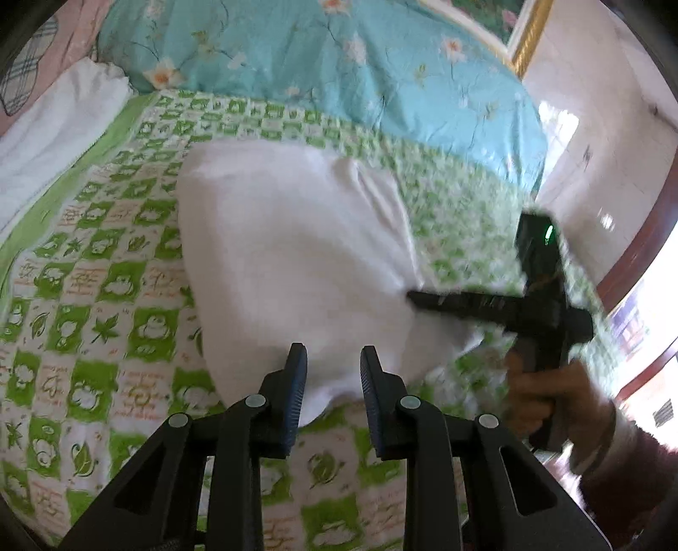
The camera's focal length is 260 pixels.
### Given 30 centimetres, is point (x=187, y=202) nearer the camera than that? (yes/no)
Yes.

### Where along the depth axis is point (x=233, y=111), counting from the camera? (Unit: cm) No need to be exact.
42 centimetres.

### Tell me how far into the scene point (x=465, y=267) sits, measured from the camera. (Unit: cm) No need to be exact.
35 centimetres.

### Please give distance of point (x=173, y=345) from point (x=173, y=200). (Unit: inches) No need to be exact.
7 inches.

